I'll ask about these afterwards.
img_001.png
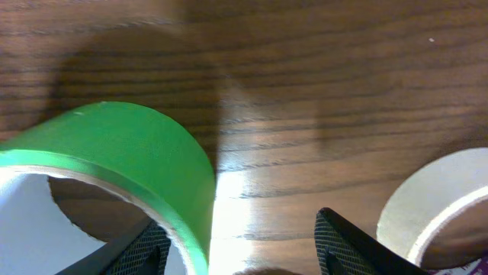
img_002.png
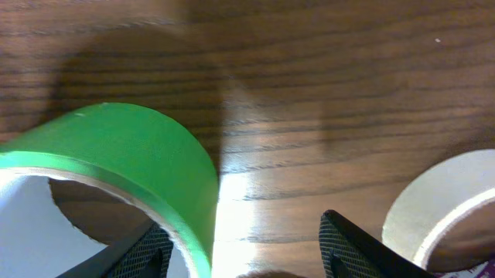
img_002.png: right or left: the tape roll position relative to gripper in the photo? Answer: Right
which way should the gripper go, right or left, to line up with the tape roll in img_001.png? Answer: Right
